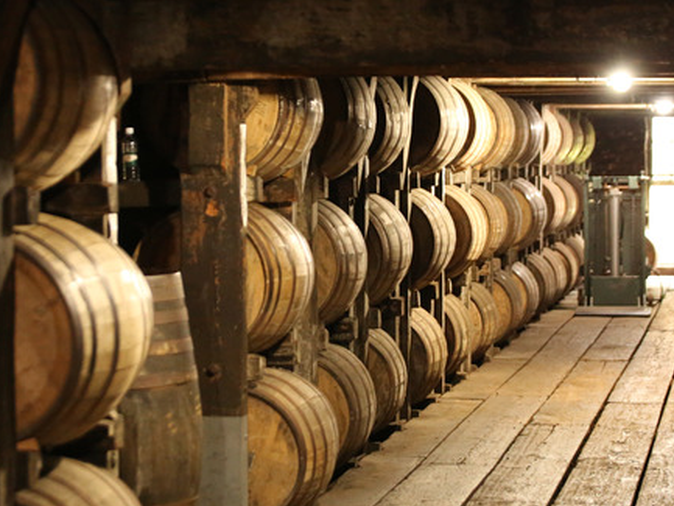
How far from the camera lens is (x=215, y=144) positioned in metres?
6.63

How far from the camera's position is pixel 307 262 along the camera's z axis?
23.9 feet

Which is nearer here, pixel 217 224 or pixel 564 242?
pixel 217 224

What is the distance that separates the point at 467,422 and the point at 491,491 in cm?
225

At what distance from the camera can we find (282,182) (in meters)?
7.48

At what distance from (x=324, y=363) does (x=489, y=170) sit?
611 centimetres

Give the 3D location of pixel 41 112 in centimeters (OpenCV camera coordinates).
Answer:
(-93, -44, 488)

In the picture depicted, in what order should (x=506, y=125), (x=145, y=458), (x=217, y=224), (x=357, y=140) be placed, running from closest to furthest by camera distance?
(x=145, y=458) → (x=217, y=224) → (x=357, y=140) → (x=506, y=125)

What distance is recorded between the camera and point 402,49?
18.5ft

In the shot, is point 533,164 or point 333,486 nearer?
point 333,486

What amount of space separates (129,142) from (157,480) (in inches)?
125

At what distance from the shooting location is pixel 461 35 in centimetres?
561

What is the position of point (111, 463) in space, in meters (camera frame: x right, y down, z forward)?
(-0.79, 0.73, 5.42)

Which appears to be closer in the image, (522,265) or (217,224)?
(217,224)

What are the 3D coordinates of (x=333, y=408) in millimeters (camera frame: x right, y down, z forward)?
(-17, 844, 8464)

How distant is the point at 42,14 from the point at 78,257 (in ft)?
2.63

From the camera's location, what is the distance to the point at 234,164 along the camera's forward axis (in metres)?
6.67

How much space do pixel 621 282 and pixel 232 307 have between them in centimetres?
1280

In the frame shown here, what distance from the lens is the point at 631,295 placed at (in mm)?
19042

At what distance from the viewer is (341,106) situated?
8.35 meters

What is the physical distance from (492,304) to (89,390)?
9.31 metres

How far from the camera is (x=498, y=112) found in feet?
44.5

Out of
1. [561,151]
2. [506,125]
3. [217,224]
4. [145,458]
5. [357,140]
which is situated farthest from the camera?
[561,151]
